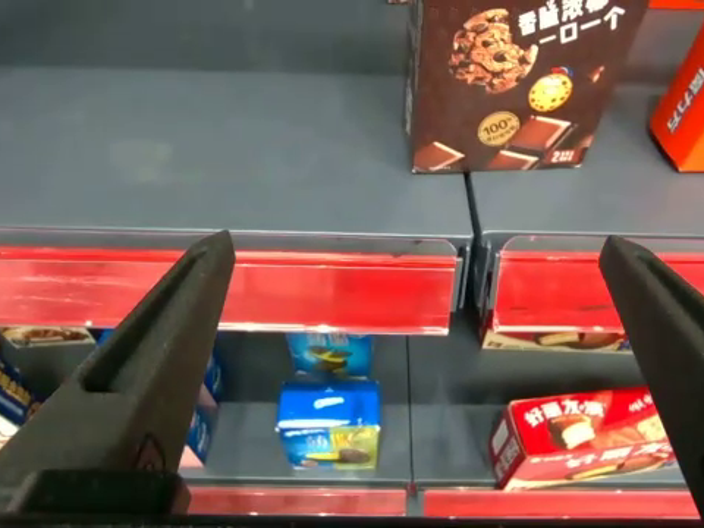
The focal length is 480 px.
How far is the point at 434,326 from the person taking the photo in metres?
0.231

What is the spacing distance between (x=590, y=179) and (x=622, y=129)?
53mm

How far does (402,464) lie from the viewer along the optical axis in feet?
1.848

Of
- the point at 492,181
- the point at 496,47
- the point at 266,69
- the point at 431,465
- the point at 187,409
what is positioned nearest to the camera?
the point at 187,409

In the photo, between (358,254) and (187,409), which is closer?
(187,409)

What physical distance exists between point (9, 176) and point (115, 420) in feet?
0.782

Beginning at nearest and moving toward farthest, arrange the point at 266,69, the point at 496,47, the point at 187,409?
the point at 187,409
the point at 496,47
the point at 266,69

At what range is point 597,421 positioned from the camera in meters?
0.463

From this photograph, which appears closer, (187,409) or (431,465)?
(187,409)

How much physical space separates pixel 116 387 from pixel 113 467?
1.5 cm

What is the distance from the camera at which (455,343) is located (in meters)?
0.647

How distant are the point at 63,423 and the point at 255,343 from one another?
0.598m

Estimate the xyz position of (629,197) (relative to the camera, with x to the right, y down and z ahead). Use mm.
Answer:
(140, -34, 230)

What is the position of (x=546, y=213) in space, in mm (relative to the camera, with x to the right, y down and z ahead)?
(94, -24, 225)

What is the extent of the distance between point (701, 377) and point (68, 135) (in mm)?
308

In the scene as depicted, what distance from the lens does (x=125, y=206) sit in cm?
23.9

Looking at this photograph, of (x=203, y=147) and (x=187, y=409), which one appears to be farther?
(x=203, y=147)

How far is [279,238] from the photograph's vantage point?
0.732ft

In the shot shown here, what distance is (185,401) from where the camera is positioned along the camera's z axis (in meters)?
0.095

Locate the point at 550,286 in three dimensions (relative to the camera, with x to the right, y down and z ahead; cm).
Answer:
(9.3, 1.1, 21.7)

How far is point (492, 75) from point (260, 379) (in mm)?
517

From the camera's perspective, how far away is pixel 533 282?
8.54 inches

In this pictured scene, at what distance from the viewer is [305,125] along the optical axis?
0.278 meters
